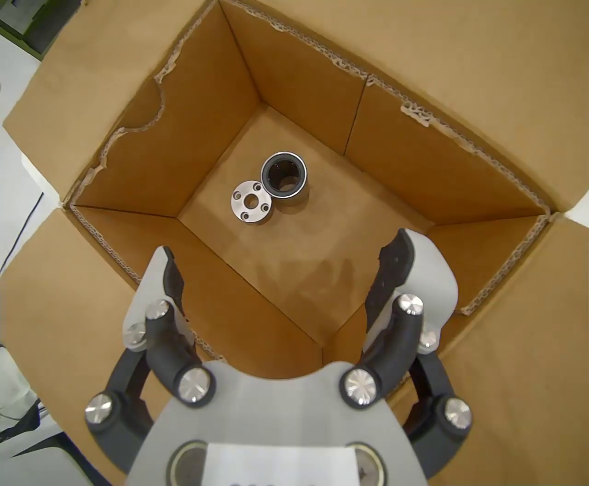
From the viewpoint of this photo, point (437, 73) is thirteen centimetres away.
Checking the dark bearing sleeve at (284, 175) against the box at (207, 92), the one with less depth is the box.
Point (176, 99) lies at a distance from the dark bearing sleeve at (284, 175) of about fourteen centimetres.
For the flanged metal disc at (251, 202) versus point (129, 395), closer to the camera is point (129, 395).
